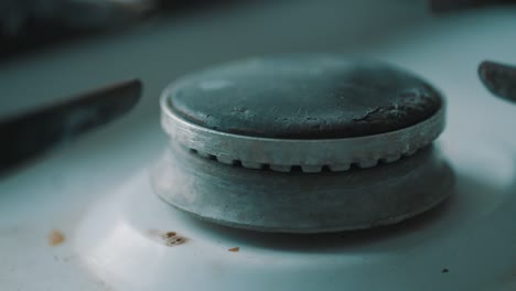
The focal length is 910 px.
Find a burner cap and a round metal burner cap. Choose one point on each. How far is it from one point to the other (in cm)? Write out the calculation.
Burner cap: at (304, 141), depth ≈ 21.9 cm
Round metal burner cap: at (302, 112), depth ≈ 22.7 cm
Gap in the image plane ≈ 0.7 cm
Depth gap = 22.7 - 21.9 = 0.8 cm
Distance = √(gap in the image plane² + depth gap²) = √(0.7² + 0.8²) = 1.1 cm
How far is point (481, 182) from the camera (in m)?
0.26
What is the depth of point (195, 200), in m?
0.23
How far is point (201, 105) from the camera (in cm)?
23.7
